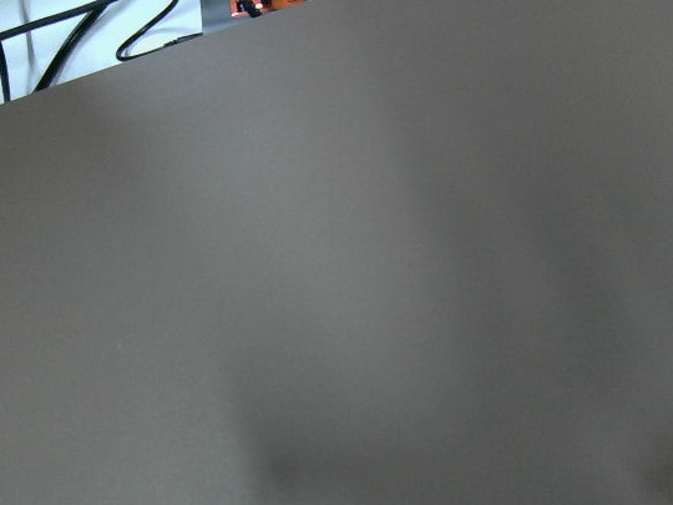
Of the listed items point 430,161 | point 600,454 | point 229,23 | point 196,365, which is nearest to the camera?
point 600,454

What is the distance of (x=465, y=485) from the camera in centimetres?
21.6

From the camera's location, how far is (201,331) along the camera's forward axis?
0.805ft

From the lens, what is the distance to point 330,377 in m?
0.23

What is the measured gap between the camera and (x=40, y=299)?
0.26 meters

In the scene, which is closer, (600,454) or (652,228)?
(600,454)

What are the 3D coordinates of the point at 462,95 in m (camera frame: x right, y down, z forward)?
(0.059, -0.073, 0.274)

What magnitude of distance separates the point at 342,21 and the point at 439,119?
7.4cm

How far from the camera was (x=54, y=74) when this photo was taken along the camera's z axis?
387 millimetres

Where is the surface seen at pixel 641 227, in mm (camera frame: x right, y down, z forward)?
(127, -10, 245)

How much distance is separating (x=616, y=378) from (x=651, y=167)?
0.09 m

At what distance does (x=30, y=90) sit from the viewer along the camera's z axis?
384mm

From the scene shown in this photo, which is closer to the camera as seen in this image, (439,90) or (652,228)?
(652,228)

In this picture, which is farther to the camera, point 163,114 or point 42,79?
point 42,79

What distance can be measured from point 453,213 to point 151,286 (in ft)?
0.45

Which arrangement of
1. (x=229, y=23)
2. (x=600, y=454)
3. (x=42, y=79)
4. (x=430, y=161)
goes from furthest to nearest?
(x=42, y=79) > (x=229, y=23) > (x=430, y=161) > (x=600, y=454)

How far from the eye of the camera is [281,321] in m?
0.24

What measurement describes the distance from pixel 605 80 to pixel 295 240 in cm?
15.9

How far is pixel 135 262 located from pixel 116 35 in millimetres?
210

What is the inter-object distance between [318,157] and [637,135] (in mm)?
141

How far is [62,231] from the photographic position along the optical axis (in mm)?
268

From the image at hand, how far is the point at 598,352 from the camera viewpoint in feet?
0.75

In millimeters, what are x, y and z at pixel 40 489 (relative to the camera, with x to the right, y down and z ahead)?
(-119, 95, 228)
